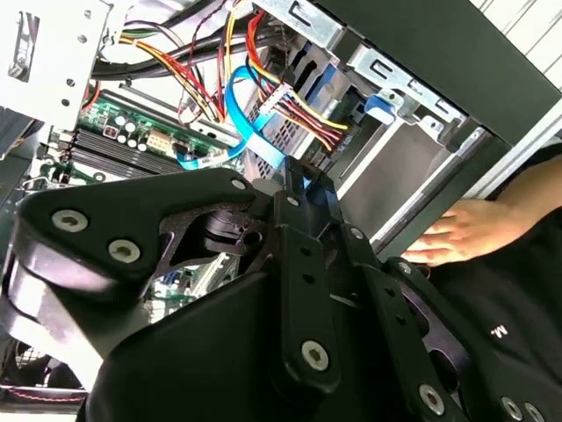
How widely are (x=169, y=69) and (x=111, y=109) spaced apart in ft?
0.331

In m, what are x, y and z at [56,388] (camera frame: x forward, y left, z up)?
(0.322, 0.209, -0.167)

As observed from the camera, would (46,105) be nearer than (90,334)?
No

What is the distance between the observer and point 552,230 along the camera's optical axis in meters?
0.532

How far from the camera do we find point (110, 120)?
307 mm

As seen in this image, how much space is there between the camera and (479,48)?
0.163 metres

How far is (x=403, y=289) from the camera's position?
0.373 feet

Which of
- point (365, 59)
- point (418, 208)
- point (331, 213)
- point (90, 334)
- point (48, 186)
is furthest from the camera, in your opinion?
point (48, 186)

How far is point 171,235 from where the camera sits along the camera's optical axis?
0.297ft

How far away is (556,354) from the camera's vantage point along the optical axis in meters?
0.484

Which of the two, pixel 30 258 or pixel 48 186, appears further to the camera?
pixel 48 186

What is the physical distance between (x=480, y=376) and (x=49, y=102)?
0.188 metres

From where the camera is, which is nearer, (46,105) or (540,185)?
(46,105)

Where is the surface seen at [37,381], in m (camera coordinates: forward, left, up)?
(0.318, 0.224, -0.159)

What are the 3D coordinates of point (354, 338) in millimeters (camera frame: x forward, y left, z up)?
(83, -18, -31)

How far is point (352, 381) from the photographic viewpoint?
72mm

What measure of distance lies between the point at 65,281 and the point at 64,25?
118 millimetres

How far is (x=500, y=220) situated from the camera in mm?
476

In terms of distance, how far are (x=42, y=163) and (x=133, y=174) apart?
0.083m

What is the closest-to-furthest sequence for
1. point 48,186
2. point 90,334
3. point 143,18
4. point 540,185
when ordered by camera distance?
1. point 90,334
2. point 143,18
3. point 48,186
4. point 540,185

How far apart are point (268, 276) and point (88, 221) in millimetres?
44

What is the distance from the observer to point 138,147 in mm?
316

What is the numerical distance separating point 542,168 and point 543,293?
0.600 feet
